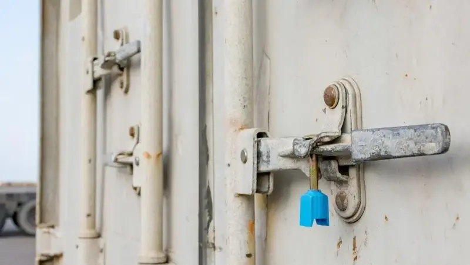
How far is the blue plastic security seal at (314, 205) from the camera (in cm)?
128.8
